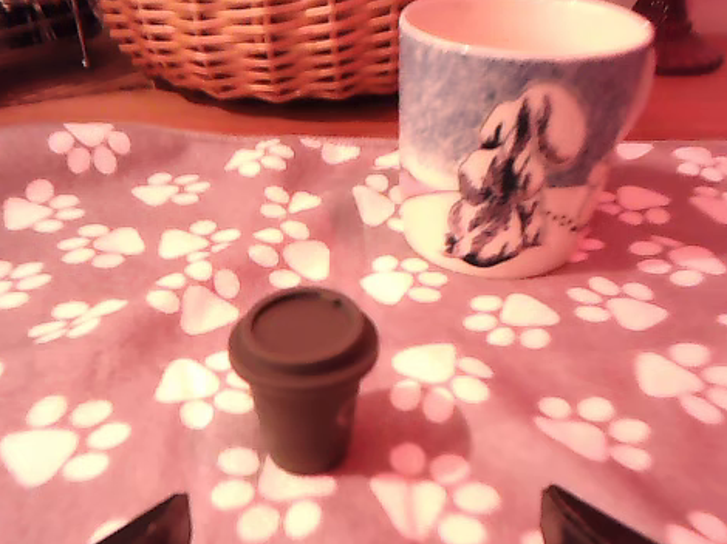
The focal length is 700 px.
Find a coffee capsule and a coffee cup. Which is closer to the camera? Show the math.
Coffee capsule: at (303, 374), depth ≈ 15.6 cm
Coffee cup: at (523, 127), depth ≈ 21.9 cm
Comparison: 15.6 < 21.9
Closer: coffee capsule
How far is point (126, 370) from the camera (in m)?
0.21
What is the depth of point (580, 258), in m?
0.27
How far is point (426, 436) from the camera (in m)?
0.19
